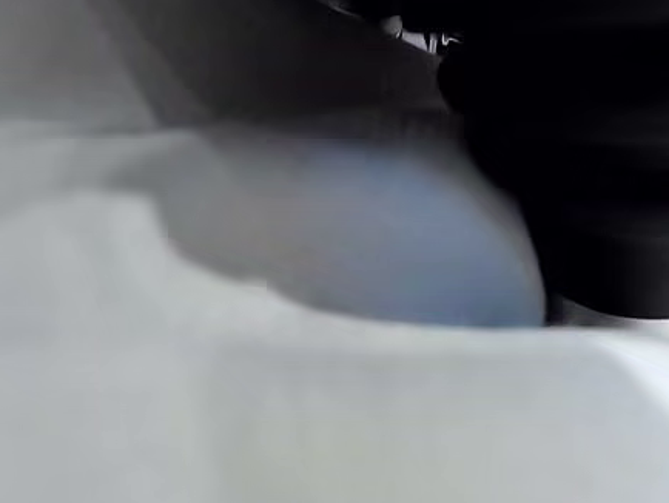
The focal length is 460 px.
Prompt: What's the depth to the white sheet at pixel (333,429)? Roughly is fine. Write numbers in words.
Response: Seven centimetres

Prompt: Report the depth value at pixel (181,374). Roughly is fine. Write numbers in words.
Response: Eight centimetres

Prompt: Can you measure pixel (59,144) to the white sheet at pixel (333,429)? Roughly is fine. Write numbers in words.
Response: Seven centimetres

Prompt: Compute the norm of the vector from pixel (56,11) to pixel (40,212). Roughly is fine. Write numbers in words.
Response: Four centimetres

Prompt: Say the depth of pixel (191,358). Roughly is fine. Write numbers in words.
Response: Eight centimetres

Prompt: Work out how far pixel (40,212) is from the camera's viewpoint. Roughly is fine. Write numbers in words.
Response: Nine centimetres

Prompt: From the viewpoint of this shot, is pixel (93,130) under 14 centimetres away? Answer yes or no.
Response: Yes

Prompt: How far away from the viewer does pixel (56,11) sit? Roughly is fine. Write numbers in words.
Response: Nine centimetres

